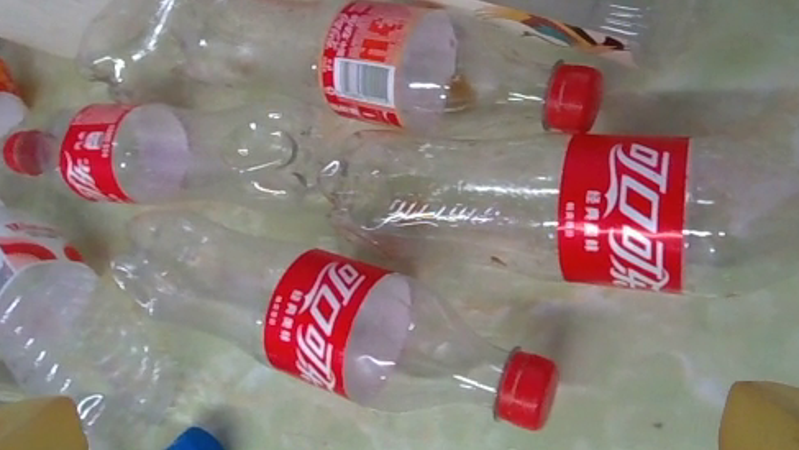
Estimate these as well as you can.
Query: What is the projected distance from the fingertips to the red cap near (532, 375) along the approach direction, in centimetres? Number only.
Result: 13.2
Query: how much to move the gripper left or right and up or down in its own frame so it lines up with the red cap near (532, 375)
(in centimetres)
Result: right: 5.7 / down: 11.1
